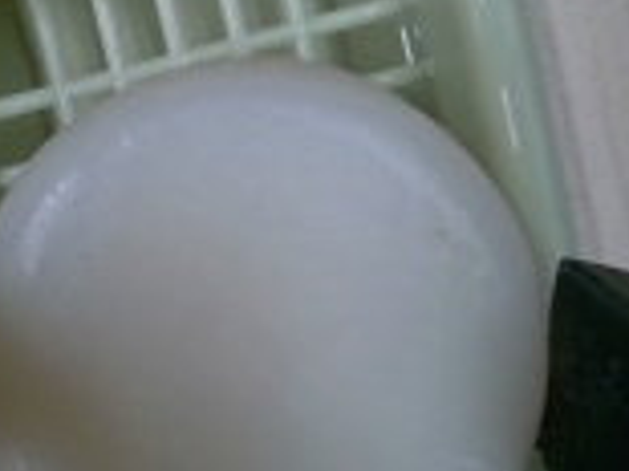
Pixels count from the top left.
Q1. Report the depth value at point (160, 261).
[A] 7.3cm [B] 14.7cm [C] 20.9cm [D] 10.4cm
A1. A

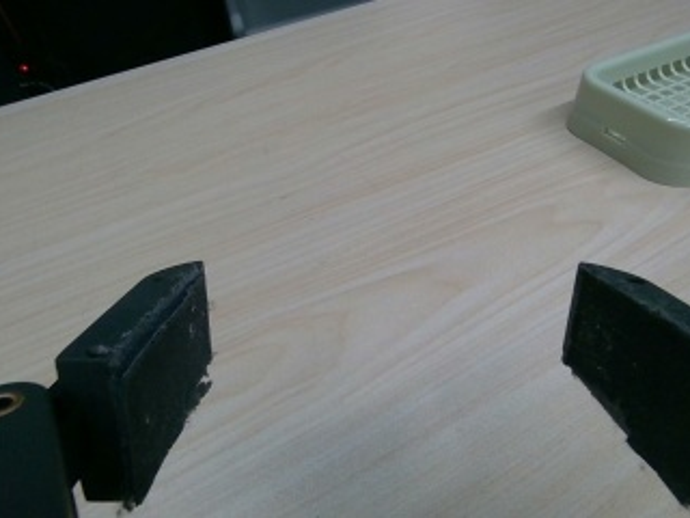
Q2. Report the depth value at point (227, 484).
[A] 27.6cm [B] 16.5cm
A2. B

